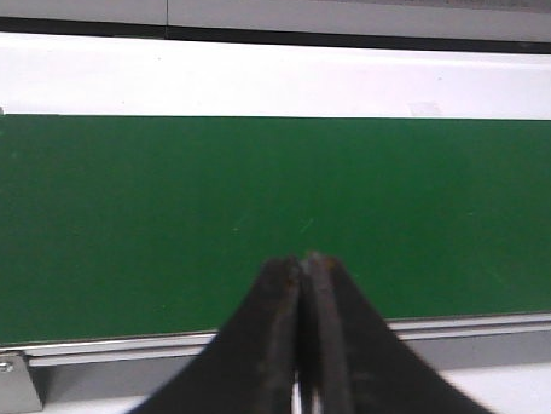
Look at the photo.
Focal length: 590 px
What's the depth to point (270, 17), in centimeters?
52.8
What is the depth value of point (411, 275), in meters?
0.325
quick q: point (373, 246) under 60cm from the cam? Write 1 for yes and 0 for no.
1
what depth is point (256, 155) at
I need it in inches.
14.4
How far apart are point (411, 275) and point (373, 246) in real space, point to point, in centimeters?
2.6
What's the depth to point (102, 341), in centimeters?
28.3
